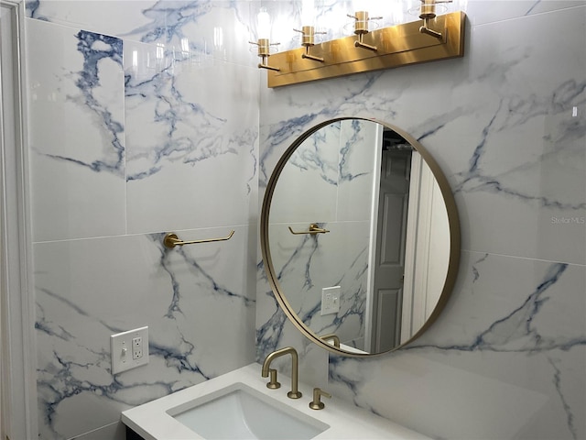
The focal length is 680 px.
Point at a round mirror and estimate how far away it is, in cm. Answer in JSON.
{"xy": [359, 236], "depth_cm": 192.5}
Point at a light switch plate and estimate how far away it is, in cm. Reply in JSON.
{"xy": [129, 349], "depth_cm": 192.6}
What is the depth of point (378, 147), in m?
1.855
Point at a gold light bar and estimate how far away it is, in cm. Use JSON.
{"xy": [369, 60], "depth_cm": 185.7}
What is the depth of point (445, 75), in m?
1.733
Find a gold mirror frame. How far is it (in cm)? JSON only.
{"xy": [450, 223], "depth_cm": 170.8}
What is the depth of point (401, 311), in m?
1.829
